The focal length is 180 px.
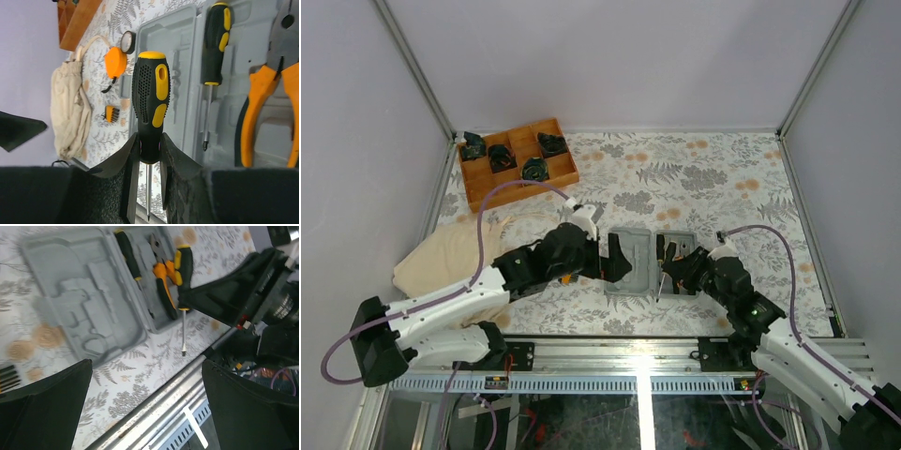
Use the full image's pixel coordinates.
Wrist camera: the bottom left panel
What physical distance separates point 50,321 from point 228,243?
1.540 feet

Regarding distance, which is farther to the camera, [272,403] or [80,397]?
[80,397]

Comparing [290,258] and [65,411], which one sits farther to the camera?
[290,258]

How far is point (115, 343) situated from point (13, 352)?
14.1cm

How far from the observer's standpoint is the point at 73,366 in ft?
0.399

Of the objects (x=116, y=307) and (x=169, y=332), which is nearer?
(x=116, y=307)

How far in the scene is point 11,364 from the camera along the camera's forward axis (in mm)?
240

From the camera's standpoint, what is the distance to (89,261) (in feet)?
0.945

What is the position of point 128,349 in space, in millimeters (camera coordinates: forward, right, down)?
(302, -37, 14)

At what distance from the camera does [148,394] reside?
0.341m

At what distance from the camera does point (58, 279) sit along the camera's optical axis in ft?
0.874

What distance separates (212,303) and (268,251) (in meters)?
0.083

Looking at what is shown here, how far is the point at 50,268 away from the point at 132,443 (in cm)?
31.7

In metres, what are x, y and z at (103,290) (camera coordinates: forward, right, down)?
(0.286, -0.074, -0.078)

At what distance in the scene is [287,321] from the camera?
9.24 inches

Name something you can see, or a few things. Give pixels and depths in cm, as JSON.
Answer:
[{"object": "metal rail", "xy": [187, 385], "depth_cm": 38.9}]

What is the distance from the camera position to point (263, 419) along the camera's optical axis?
0.227ft

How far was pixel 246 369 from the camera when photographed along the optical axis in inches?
19.05
